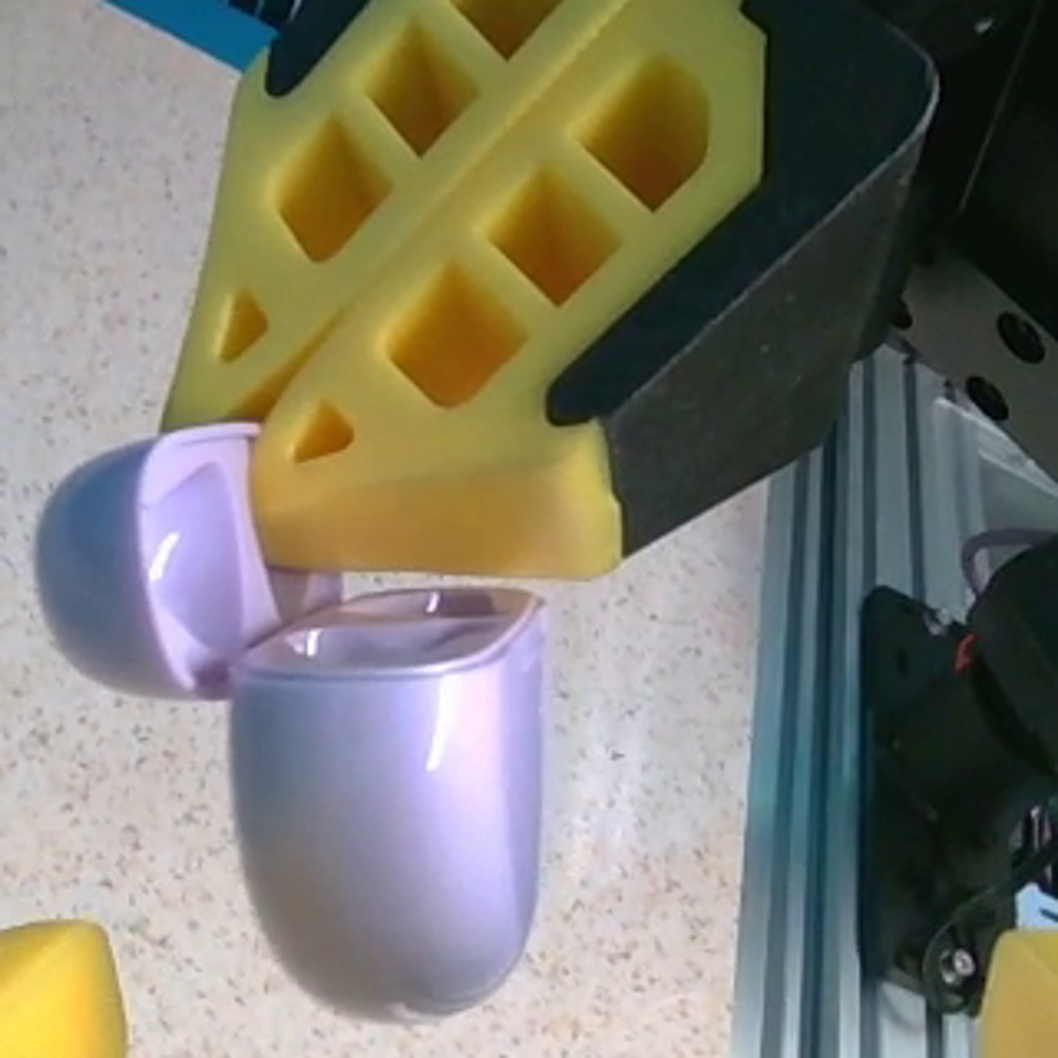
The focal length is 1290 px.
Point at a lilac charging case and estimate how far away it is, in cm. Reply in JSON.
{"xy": [388, 712], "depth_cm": 8.7}
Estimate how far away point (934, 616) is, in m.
0.61
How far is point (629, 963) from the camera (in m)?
0.44
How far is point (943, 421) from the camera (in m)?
0.75
